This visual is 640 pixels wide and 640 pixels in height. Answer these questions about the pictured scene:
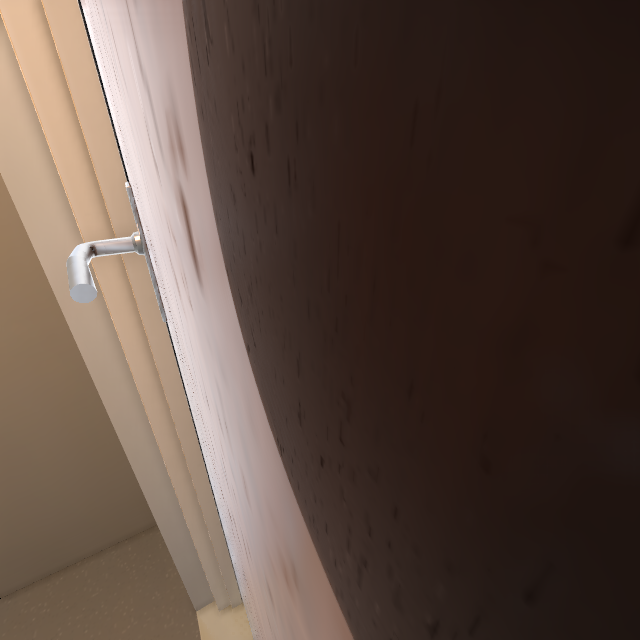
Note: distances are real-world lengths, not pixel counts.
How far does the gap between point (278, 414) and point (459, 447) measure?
133mm

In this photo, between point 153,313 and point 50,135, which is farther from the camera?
point 153,313

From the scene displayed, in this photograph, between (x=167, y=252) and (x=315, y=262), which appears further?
(x=315, y=262)

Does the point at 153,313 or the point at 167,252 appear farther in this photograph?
the point at 153,313

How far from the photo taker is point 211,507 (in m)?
0.66

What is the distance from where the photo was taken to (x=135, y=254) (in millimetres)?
398

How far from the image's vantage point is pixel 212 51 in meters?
0.13

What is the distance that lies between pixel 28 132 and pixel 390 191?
1.506 ft

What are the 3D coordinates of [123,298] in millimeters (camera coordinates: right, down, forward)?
(-260, -28, 424)

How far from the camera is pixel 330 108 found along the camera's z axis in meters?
0.07

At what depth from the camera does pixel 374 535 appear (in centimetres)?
10.7

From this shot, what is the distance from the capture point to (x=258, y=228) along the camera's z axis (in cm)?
13.4

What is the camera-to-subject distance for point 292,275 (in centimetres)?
11.4

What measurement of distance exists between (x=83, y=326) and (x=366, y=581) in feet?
1.57

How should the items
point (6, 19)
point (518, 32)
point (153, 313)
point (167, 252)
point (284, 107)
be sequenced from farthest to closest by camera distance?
point (153, 313)
point (6, 19)
point (284, 107)
point (167, 252)
point (518, 32)

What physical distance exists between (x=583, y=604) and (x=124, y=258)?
0.46 m

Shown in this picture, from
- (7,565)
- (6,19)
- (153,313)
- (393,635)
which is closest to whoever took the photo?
(393,635)

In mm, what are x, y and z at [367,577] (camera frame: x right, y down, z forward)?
(18, 98, 122)

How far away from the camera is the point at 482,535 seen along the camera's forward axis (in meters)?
0.06

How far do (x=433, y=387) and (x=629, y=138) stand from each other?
4.6cm

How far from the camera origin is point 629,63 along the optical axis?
3.0cm

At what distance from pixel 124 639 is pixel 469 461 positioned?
1224mm

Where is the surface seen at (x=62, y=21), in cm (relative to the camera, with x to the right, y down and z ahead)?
(-23.3, -27.0, 29.0)
